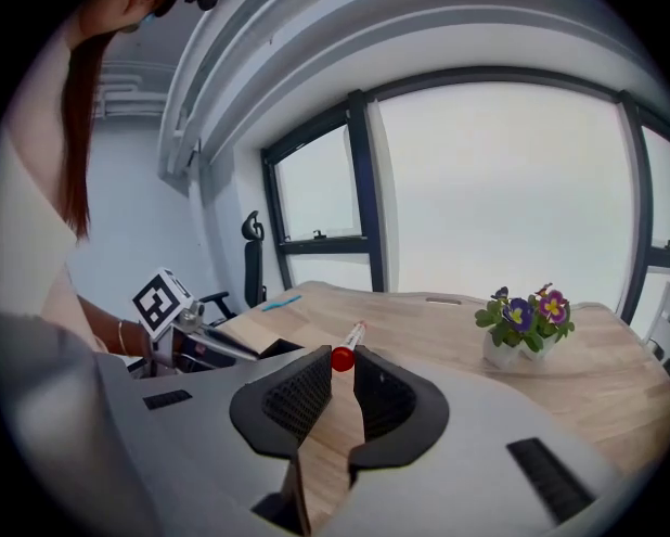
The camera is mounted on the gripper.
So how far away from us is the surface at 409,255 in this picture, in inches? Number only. 34.5
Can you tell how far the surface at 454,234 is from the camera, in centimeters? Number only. 69.7
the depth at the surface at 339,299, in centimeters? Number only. 63.7
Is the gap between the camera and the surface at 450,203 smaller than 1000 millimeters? Yes
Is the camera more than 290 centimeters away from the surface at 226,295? No
